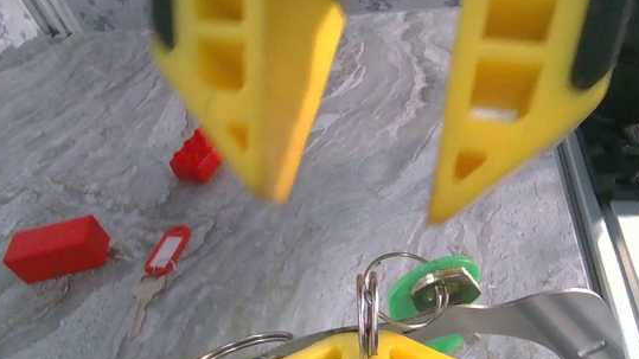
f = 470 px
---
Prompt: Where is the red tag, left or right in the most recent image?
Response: Left.

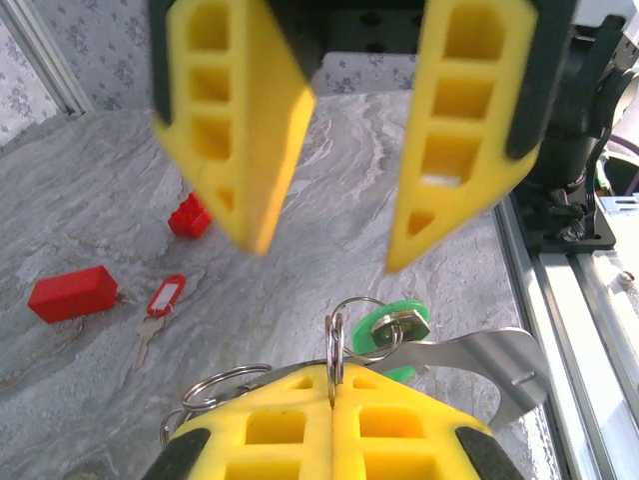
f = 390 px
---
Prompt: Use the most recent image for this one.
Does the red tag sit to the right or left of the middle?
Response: Left.

